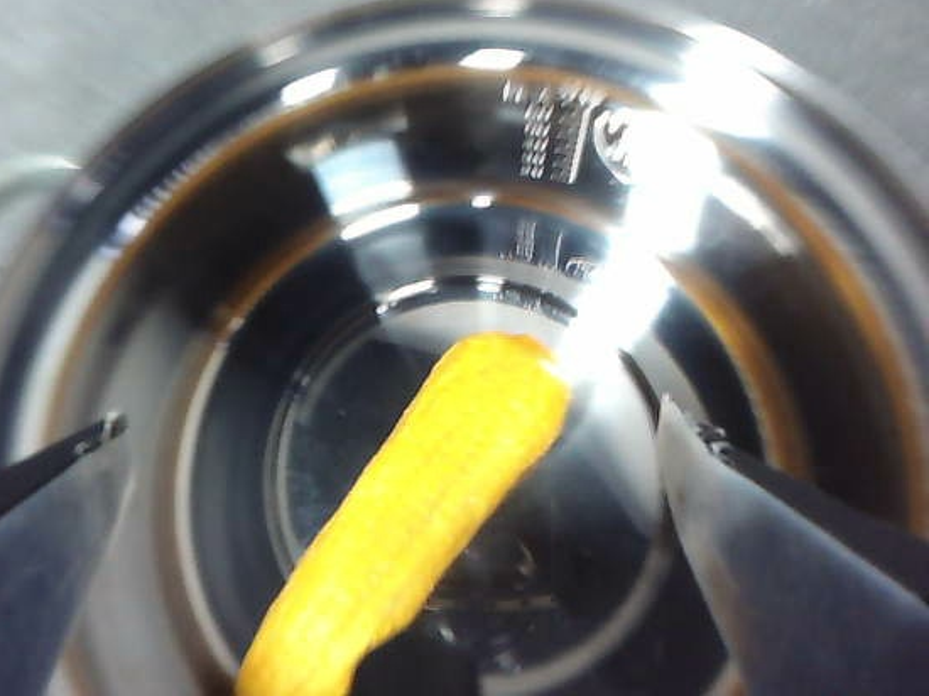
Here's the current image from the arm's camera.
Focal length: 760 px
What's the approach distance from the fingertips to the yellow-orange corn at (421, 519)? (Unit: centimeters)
About 5.4 cm
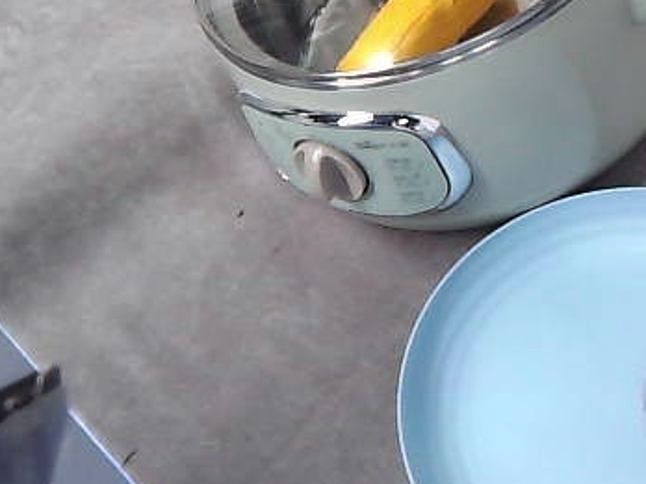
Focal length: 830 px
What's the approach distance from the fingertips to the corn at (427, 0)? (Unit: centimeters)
About 33.6 cm
